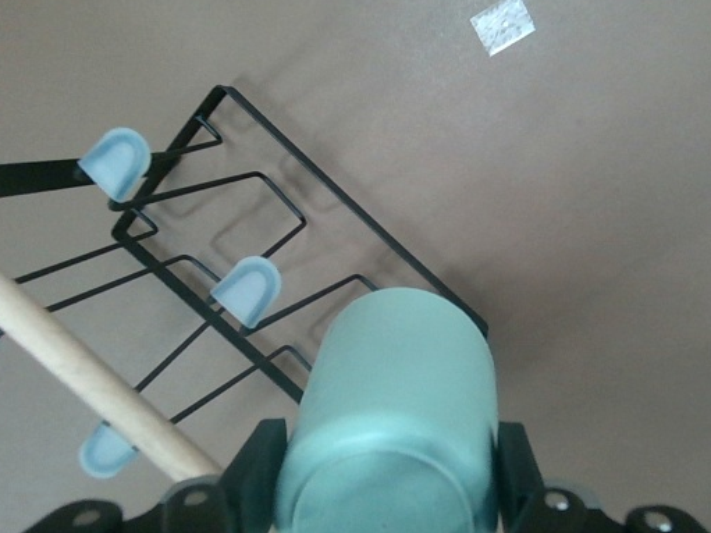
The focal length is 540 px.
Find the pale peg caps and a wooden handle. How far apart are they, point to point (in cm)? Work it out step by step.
Pale peg caps: at (244, 285), depth ≈ 20.2 cm
Wooden handle: at (80, 354), depth ≈ 19.3 cm
Gap across the image ≈ 6.2 cm
Depth gap = 20.2 - 19.3 = 0.9 cm
Distance = √(gap across the image² + depth gap²) = √(6.2² + 0.9²) = 6.3 cm
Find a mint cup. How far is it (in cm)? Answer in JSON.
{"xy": [388, 450], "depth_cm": 12.8}
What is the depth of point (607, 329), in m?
0.335
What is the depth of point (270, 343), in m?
0.372
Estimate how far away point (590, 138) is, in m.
0.311
